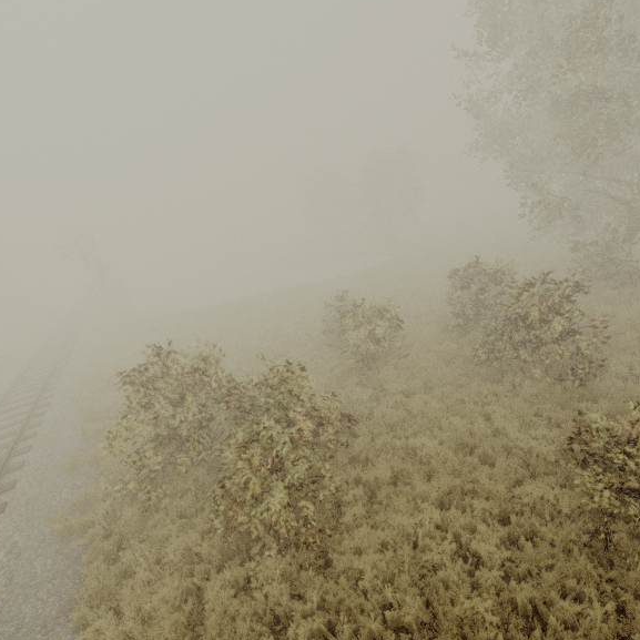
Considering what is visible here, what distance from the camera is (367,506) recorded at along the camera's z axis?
6945 millimetres

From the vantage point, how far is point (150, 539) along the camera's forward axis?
7141 millimetres

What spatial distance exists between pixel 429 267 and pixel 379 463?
71.4 ft

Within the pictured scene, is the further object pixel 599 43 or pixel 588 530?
pixel 599 43

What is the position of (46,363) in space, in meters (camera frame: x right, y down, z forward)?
(-15.95, 2.52, 20.81)

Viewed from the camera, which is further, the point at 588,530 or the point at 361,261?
the point at 361,261

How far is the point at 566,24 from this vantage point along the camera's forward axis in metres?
12.6

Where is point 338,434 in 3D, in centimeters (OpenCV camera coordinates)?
(50, 296, 916)

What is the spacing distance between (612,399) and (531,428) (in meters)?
2.33

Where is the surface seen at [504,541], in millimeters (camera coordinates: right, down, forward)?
(3144, 3780, 5995)

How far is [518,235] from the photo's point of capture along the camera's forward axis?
109 ft

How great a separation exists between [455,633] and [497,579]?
116cm

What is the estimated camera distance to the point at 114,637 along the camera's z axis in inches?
207

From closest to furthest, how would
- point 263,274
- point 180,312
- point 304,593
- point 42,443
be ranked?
point 304,593, point 42,443, point 180,312, point 263,274

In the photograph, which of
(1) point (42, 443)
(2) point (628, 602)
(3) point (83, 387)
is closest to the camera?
(2) point (628, 602)

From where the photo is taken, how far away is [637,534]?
5.41 m

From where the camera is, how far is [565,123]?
1214 centimetres

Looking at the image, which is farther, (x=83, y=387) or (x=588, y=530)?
(x=83, y=387)

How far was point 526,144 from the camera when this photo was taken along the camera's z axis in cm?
1760

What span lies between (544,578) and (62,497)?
10212 mm

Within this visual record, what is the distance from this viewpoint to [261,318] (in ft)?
76.2
